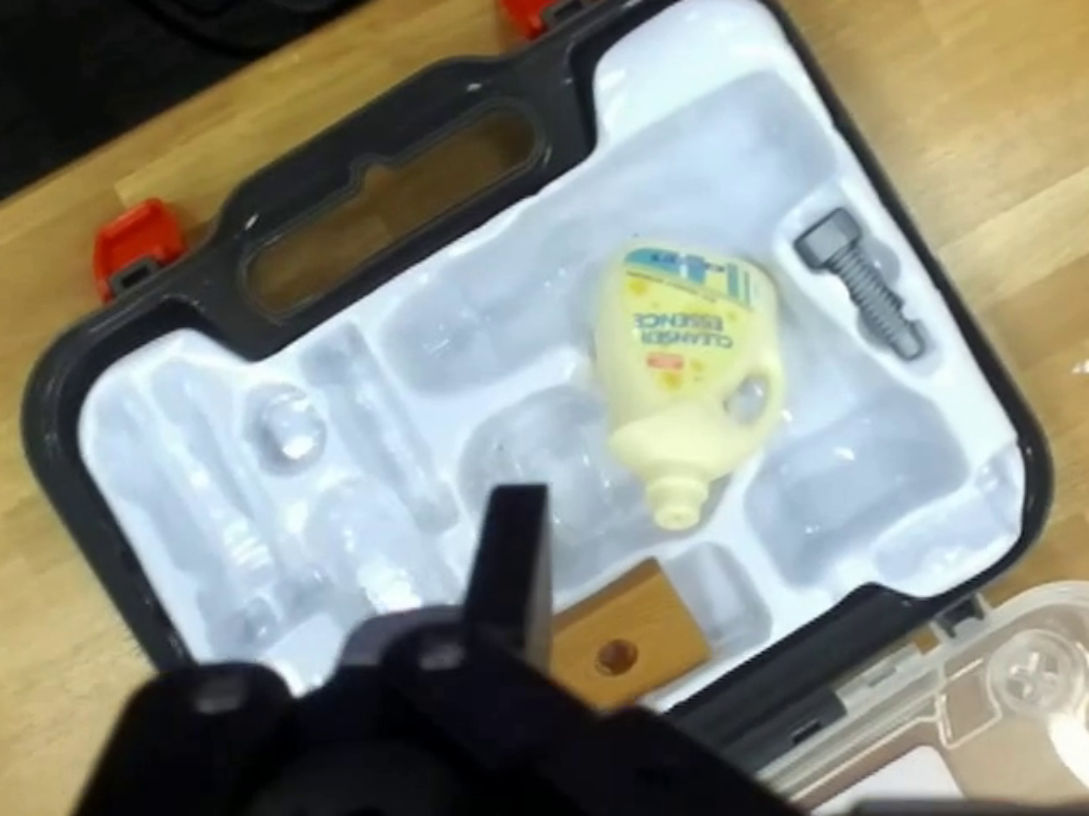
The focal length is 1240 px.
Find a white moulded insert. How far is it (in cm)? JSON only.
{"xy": [696, 145], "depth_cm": 39.7}
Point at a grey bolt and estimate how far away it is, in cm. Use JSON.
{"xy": [859, 279], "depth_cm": 40.5}
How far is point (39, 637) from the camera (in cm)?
43.6
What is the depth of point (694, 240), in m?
0.399
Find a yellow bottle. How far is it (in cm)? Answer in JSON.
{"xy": [686, 350], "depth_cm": 37.2}
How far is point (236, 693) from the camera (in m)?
0.106
